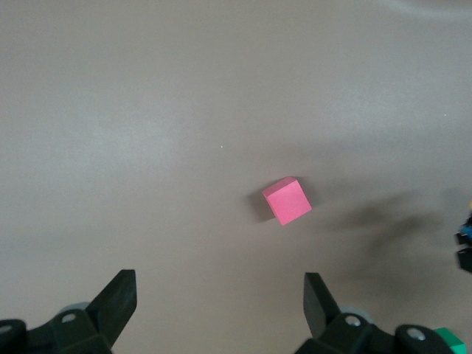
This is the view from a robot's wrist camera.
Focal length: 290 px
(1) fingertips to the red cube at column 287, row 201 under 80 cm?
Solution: Yes.
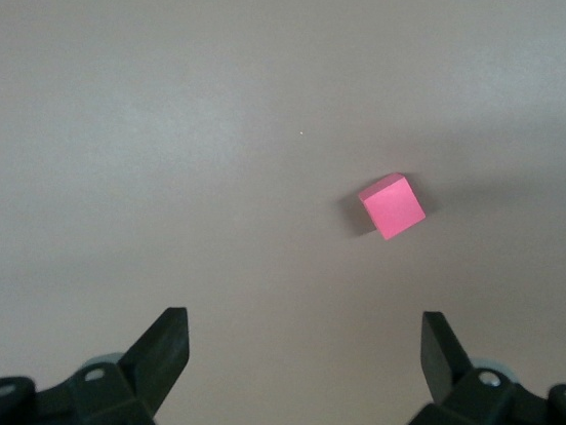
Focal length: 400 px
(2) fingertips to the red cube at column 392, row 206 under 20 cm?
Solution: No.
